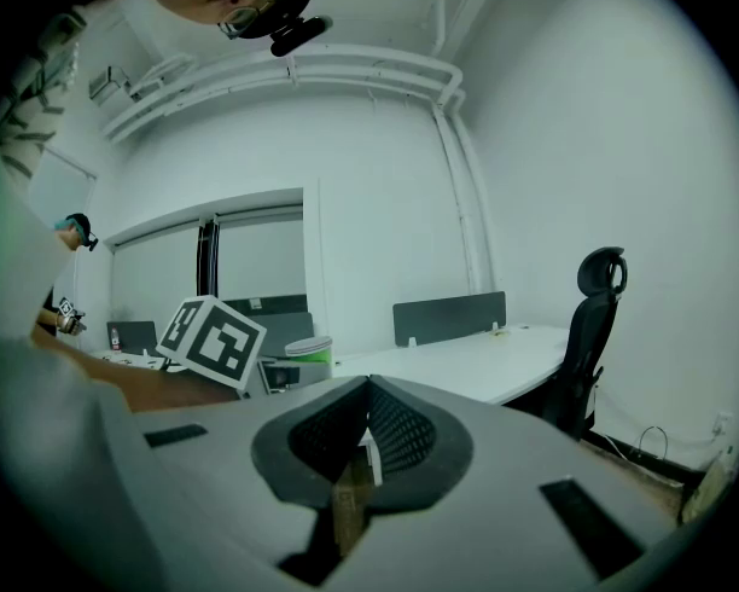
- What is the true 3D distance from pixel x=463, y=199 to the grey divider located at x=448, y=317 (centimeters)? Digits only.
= 85.7
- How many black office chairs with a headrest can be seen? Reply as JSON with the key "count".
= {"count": 1}
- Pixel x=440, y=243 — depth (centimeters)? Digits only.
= 115.4
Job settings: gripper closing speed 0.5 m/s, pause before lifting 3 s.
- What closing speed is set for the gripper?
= The gripper closing speed is set to 0.5 m/s.
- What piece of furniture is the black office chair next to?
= A white desk
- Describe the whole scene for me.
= The view is from a gripper in a white-walled office with desks, dark desk dividers and pipes running along the upper wall. A cube with black and white markers is on the left, near a person's arm, and a person in a cap stands further back. A black office chair is on the right.
